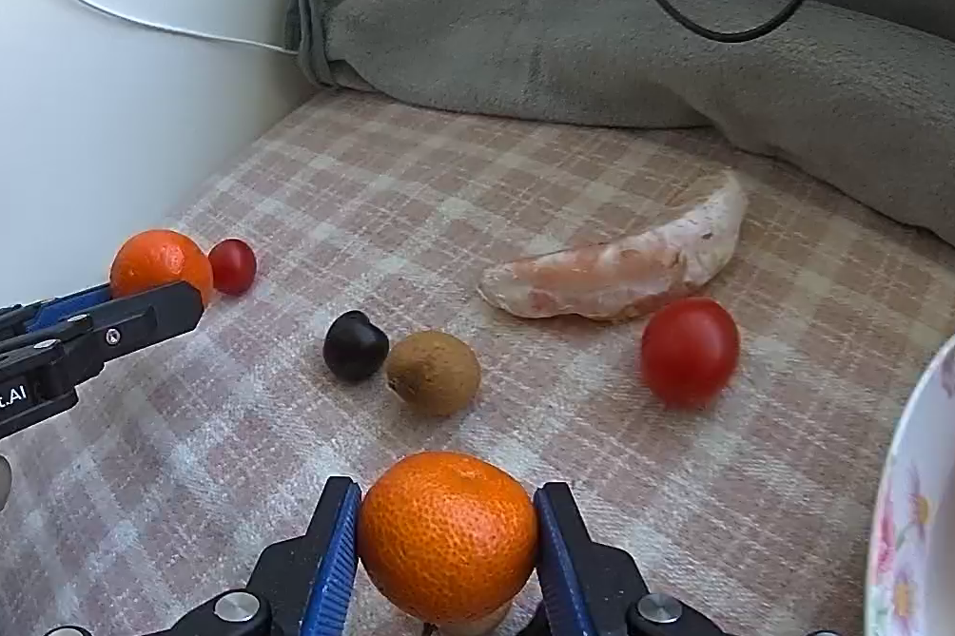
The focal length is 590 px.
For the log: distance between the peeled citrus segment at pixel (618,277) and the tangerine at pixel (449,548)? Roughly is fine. about 12 centimetres
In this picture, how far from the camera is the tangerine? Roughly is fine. about 10 centimetres
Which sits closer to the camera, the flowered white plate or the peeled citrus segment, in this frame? the flowered white plate
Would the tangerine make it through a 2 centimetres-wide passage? no
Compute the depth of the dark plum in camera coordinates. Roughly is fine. about 21 centimetres
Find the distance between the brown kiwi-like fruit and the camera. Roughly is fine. about 18 centimetres
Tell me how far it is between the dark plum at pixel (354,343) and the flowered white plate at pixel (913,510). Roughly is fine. about 18 centimetres
